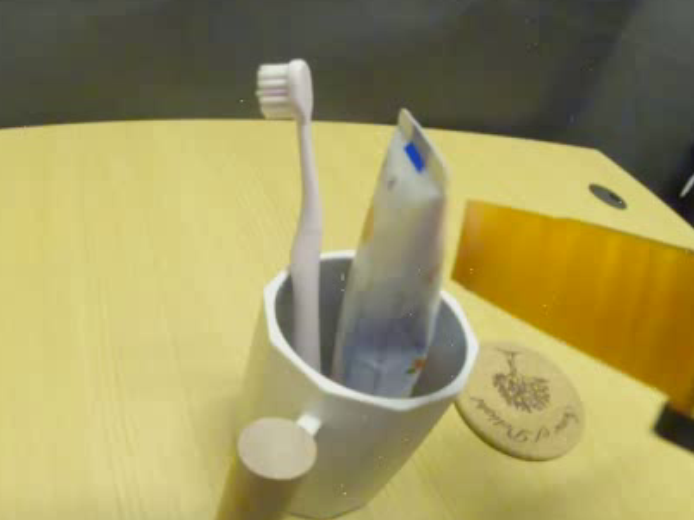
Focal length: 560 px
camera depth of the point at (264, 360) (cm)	20
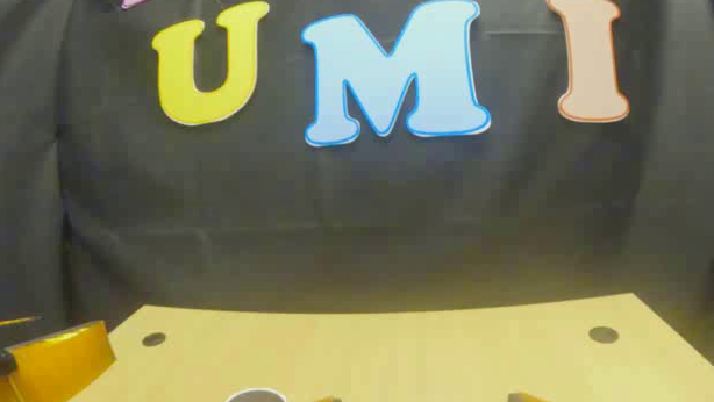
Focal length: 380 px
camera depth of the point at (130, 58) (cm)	81
